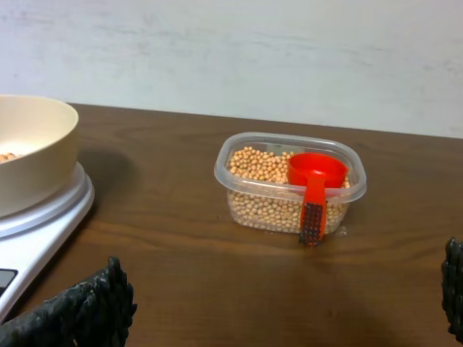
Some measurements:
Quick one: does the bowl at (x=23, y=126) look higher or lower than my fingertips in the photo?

The bowl at (x=23, y=126) is higher in the photo.

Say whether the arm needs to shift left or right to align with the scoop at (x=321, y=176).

Going by the photo, right.

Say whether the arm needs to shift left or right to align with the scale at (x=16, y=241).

Going by the photo, left.

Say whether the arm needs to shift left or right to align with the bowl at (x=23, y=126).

Going by the photo, left.

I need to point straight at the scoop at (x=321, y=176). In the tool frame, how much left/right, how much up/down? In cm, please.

You'd move 4.4 cm right and 6.8 cm down.

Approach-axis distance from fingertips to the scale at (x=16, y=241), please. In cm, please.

15.2 cm from the fingertips.

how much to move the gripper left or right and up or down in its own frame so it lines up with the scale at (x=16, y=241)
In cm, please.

Shift 23.0 cm left and 10.1 cm down.

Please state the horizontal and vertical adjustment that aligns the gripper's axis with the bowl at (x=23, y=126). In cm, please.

Go 28.8 cm left and 3.1 cm down.

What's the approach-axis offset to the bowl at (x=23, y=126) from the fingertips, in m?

Around 0.270 m to go.

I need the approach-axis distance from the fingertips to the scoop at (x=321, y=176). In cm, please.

21.7 cm along the approach axis.

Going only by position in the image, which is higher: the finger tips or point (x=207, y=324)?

In the image, the finger tips appear higher than point (x=207, y=324).

